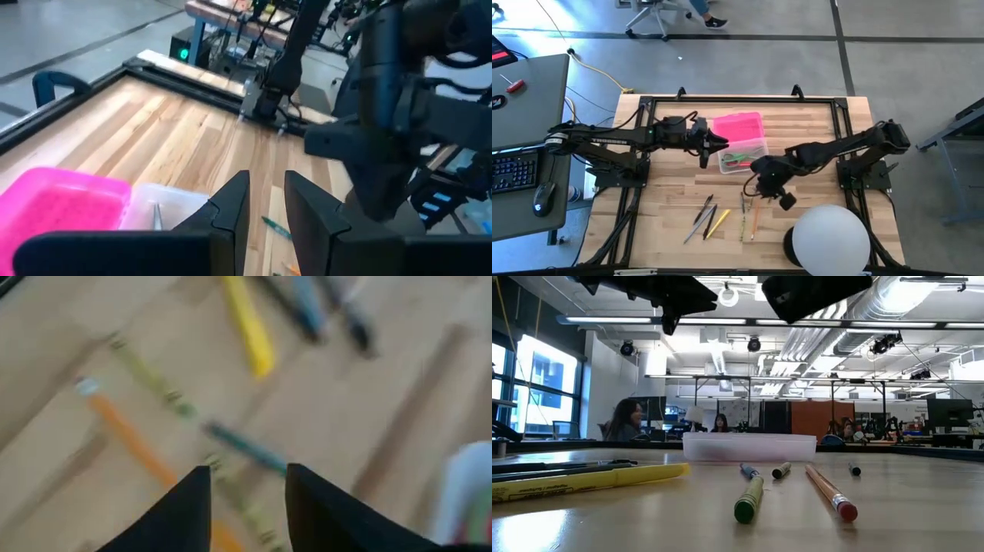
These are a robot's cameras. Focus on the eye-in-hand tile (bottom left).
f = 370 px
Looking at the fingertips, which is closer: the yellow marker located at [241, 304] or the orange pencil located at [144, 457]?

Nearer: the orange pencil

